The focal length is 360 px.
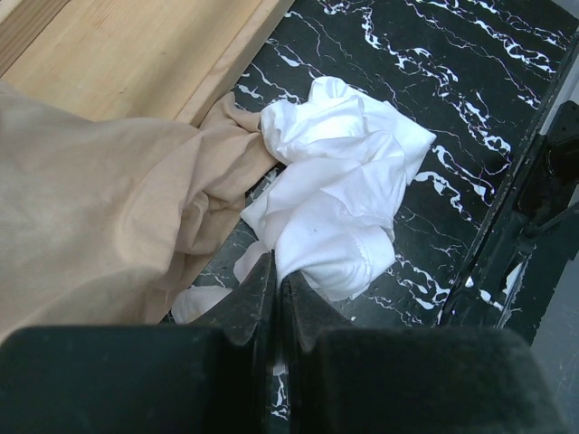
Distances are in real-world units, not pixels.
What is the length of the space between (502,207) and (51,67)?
610 millimetres

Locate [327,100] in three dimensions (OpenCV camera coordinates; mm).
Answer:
(57, -149, 445)

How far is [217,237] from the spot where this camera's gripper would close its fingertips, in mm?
279

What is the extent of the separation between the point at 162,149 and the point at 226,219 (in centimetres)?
11.2

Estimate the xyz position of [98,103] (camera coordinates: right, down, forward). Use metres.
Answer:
(-0.221, -0.138, 0.420)

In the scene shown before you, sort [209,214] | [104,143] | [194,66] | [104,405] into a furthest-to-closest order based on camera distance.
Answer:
1. [194,66]
2. [209,214]
3. [104,143]
4. [104,405]

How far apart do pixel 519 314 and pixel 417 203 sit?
0.202 m

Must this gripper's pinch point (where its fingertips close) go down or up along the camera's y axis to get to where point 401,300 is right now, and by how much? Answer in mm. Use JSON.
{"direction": "down", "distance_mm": 84}

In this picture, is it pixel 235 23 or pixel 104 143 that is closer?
pixel 104 143

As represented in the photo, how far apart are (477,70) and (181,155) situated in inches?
17.71

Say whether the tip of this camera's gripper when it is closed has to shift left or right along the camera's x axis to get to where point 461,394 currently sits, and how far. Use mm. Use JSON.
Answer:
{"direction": "right", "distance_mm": 17}

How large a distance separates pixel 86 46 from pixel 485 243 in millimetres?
572

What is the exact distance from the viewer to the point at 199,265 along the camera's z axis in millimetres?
410

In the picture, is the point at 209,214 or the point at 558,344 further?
the point at 558,344

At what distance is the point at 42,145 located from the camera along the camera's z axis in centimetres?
28.2

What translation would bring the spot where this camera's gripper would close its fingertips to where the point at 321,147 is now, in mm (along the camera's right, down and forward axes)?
(45, -99, 252)

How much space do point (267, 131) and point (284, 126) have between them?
2.1cm

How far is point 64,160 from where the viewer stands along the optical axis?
0.286 metres

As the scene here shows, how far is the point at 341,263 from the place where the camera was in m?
0.143

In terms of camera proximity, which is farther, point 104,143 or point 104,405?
point 104,143

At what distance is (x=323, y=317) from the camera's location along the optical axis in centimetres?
8.2

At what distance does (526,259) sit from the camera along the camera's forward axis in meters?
0.482

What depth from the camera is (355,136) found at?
16.29 inches

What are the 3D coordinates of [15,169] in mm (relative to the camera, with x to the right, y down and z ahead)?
(-188, -35, 247)

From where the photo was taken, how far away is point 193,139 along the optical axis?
0.354m

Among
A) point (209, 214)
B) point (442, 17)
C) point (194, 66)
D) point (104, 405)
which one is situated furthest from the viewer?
point (442, 17)

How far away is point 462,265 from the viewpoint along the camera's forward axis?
468mm
